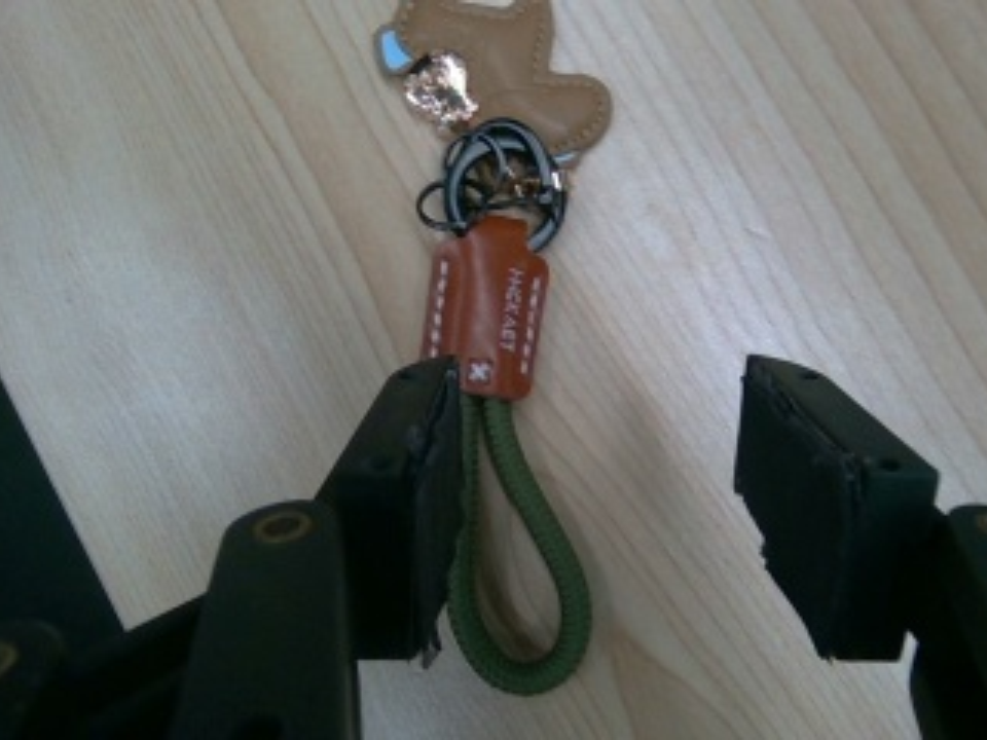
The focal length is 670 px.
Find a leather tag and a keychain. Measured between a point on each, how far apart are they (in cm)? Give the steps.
Leather tag: pixel (488, 285), depth: about 14.4 cm
Keychain: pixel (525, 115), depth: about 15.3 cm
Offset in the image plane: about 4.1 cm
Depth offset = 15.3 - 14.4 = 0.9 cm
Straight-line distance = sqrt(offset in the image plane^2 + depth offset^2) = sqrt(4.1^2 + 0.9^2) = 4.2 cm
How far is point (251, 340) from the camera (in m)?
0.158
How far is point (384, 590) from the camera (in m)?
0.072
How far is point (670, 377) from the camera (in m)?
0.154
